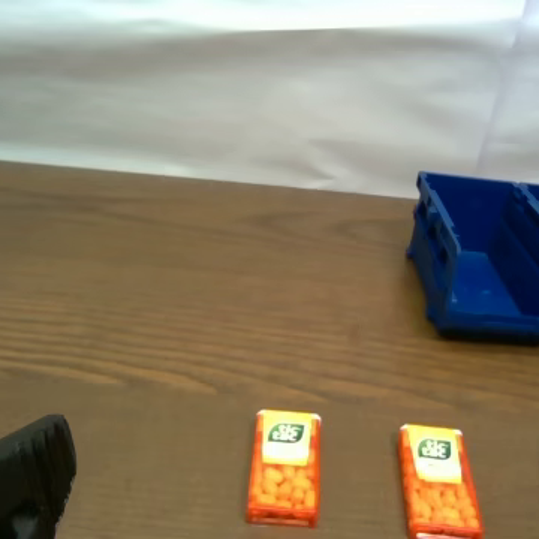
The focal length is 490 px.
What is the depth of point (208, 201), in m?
0.562
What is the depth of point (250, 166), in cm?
59.3
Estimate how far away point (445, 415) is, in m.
0.320
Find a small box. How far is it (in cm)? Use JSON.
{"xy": [283, 478], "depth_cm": 25.7}
